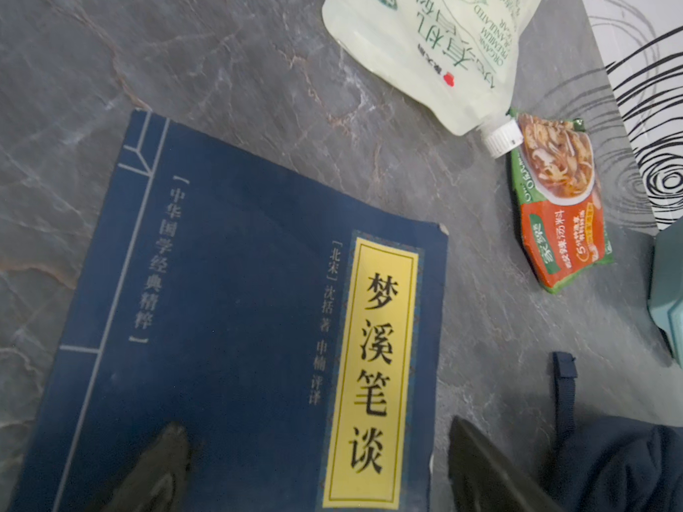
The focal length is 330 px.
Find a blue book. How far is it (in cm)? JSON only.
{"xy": [254, 324], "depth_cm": 11.6}
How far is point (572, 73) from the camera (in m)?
0.329
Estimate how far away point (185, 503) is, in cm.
10.0
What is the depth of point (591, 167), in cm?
28.0
